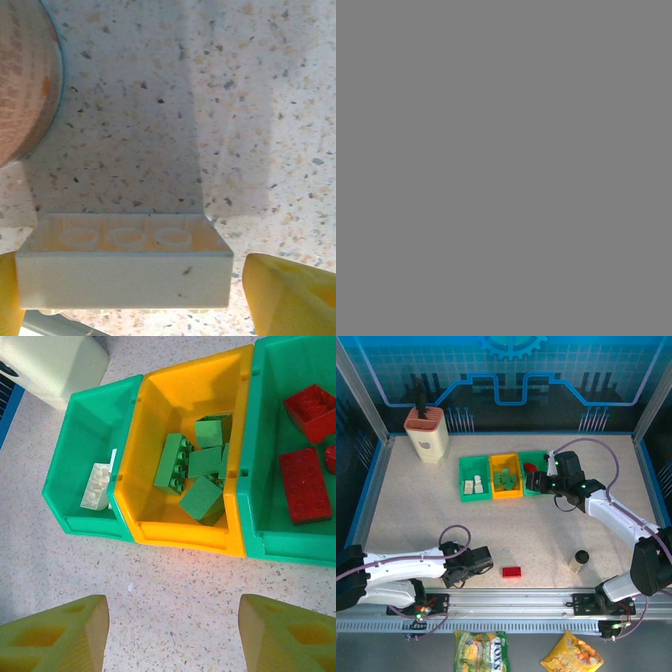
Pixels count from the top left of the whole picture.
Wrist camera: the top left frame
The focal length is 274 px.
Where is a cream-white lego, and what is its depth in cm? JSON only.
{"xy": [122, 280], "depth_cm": 7.9}
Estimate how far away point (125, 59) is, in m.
0.097
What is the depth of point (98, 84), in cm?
9.8
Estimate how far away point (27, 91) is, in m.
0.064
